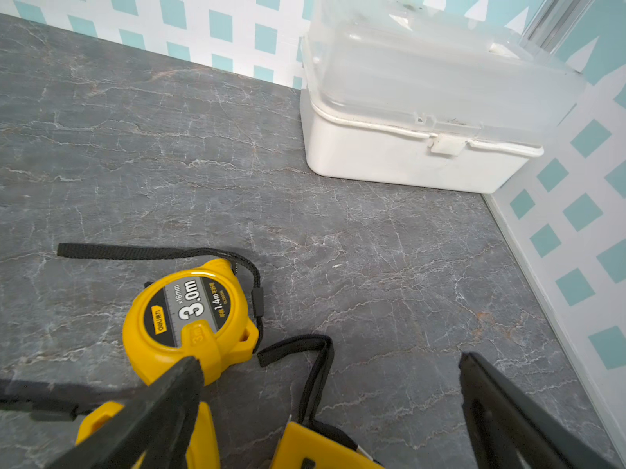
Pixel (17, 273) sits 169 mm from the camera.
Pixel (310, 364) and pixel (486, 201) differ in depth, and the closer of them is pixel (310, 364).
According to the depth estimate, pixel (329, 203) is 259 mm from the camera.
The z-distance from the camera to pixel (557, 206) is 290 mm.
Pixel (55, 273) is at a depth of 173 mm.
